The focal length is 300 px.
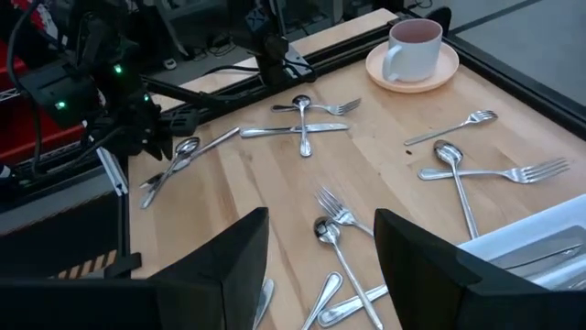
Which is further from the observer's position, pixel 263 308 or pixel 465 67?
pixel 465 67

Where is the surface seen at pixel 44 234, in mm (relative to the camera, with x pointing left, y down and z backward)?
(1330, 362, -1565)

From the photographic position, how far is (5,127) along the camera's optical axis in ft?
4.89

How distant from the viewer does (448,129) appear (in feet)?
1.69

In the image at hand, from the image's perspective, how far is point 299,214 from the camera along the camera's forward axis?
0.46 m

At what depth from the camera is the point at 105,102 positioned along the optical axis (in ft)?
1.47

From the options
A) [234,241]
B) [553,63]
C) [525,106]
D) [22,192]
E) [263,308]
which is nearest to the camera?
[234,241]

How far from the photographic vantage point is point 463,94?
1.842 ft

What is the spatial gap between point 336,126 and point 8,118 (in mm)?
1850

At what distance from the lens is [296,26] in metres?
2.36

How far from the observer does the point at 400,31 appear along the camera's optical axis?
58.7 centimetres

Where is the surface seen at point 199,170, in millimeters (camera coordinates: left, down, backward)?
(179, 9, -562)

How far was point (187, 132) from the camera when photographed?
0.48m

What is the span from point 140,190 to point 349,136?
1.329 feet

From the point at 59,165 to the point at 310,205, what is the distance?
0.56 m

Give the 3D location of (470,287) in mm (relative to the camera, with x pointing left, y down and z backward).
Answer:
(-35, 24, -58)

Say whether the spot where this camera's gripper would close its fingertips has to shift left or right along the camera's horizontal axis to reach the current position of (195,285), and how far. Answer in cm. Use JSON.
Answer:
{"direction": "left", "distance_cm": 2.5}

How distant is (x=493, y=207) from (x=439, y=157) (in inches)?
4.19

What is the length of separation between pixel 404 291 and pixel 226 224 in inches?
16.63

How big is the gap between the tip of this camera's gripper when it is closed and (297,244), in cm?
33.8

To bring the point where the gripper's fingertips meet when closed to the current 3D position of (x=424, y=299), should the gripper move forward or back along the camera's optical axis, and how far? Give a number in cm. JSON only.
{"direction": "back", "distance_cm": 3.6}

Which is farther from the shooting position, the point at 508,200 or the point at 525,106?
the point at 525,106

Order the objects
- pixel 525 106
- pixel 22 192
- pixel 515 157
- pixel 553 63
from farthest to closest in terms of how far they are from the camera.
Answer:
1. pixel 553 63
2. pixel 22 192
3. pixel 525 106
4. pixel 515 157

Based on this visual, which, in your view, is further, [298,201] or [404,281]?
[298,201]

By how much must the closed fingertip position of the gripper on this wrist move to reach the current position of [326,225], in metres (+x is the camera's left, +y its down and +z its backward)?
(-0.038, 0.068, -0.330)

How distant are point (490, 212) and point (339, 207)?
209mm

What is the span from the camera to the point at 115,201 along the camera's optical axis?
561 mm
